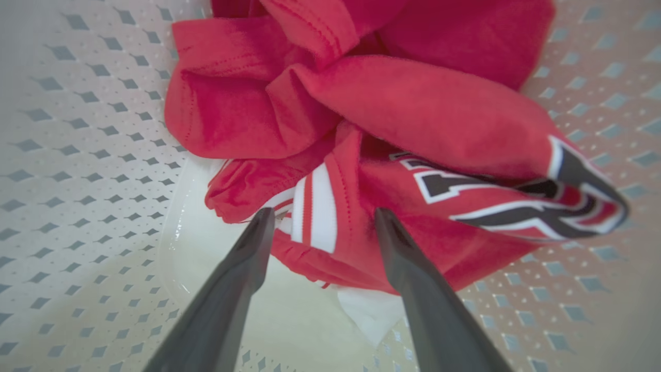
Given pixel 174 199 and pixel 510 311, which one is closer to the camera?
pixel 510 311

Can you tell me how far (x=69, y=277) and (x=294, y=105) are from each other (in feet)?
0.54

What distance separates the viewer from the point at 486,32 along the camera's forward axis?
0.373 ft

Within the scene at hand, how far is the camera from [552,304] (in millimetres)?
98

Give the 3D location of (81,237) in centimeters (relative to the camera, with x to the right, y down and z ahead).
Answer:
(-14.8, 2.4, 14.2)

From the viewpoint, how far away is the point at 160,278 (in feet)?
0.64

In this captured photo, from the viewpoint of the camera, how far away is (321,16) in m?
0.10

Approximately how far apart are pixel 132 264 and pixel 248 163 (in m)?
0.12

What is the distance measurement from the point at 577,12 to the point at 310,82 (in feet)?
0.38

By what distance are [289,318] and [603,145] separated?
227mm

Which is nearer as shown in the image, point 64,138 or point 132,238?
point 64,138

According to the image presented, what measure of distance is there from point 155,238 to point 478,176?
0.23m

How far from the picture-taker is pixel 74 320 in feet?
0.44

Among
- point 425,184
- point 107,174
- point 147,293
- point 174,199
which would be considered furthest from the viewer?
point 174,199

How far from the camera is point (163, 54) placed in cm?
14.3

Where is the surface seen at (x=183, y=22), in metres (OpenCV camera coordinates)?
(-0.079, -0.095, 0.131)

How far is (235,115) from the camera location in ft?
0.51

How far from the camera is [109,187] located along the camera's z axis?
14.9 cm

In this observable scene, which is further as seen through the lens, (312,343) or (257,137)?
(312,343)

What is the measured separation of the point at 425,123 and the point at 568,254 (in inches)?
3.16

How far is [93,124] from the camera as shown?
124mm

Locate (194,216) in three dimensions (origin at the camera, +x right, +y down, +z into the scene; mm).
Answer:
(-123, 17, 227)

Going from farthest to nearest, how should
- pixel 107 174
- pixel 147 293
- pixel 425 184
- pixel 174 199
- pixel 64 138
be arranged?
1. pixel 174 199
2. pixel 147 293
3. pixel 107 174
4. pixel 64 138
5. pixel 425 184
